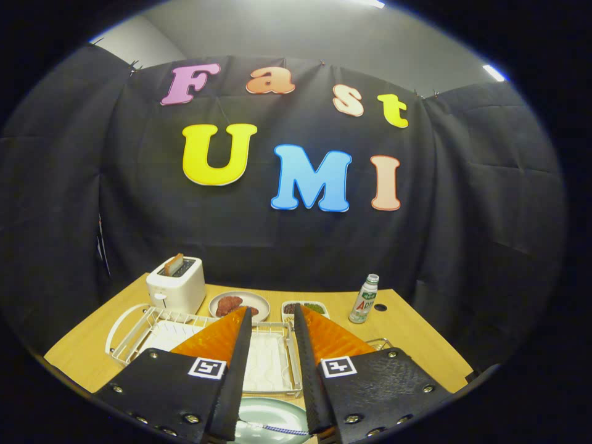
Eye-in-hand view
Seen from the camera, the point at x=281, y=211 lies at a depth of 82.4 cm.
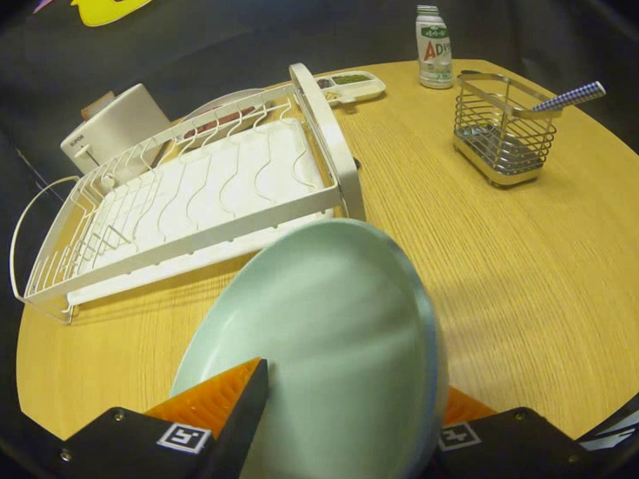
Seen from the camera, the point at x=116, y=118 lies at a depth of 32.5 cm.
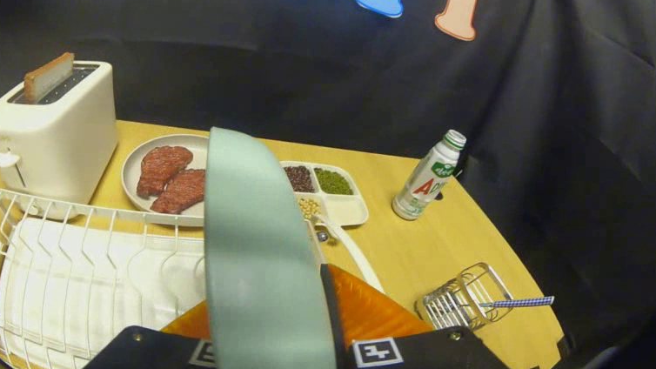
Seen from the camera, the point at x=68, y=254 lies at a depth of 21.2 cm.
